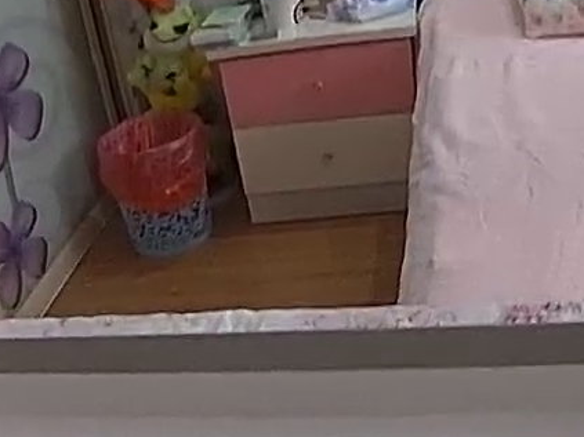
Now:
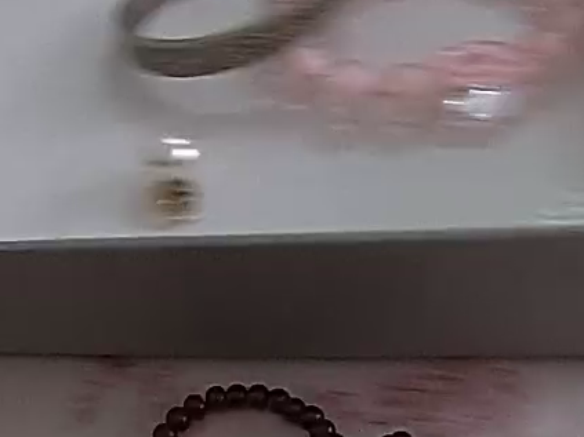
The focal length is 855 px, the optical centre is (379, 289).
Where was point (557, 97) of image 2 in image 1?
out of view
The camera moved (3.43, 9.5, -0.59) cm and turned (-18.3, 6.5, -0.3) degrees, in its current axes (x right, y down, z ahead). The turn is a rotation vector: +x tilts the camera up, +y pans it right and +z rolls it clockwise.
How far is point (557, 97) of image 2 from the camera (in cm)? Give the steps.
Match in image 1: out of view, so can't triangulate
Estimated depth ≈ 19.5 cm
